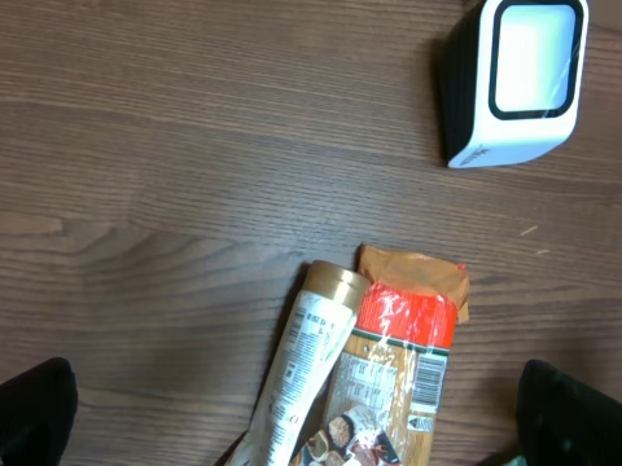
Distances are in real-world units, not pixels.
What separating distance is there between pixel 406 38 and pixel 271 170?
176 millimetres

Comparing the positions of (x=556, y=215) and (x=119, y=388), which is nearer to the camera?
(x=119, y=388)

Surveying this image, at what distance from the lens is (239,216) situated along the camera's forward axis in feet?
1.116

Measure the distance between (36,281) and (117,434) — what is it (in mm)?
130

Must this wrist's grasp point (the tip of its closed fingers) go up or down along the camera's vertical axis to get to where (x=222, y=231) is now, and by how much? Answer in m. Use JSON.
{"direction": "up", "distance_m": 0.036}

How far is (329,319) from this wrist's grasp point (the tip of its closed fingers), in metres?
0.208

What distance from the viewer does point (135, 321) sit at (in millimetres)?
317

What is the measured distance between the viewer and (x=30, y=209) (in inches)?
12.14

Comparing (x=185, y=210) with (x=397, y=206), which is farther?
(x=397, y=206)

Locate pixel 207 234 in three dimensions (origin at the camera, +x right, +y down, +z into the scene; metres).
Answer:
(-0.083, 0.001, 0.334)

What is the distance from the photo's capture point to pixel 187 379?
0.321 meters

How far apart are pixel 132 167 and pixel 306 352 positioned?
0.643ft

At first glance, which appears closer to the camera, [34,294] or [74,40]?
[34,294]

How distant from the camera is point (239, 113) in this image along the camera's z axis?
34.8 cm

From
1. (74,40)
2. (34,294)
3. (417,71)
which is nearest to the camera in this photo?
(34,294)

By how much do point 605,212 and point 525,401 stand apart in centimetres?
40.6

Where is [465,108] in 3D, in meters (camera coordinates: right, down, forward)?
(0.120, -0.097, 0.332)

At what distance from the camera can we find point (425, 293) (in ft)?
1.116

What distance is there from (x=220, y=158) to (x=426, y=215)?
18.4 centimetres

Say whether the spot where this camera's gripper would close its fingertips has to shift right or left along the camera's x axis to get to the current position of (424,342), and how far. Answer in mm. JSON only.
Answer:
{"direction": "right", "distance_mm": 94}

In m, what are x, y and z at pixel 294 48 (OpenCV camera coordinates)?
(-0.014, -0.160, 0.363)

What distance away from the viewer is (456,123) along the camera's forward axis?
1.148 ft

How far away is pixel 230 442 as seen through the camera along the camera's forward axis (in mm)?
324

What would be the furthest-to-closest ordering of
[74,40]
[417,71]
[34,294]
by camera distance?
[417,71], [74,40], [34,294]

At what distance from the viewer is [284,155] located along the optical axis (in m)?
0.352

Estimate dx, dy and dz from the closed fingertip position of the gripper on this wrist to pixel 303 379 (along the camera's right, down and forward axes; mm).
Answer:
(0, 67, 193)

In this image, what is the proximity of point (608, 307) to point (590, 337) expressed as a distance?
0.034 metres
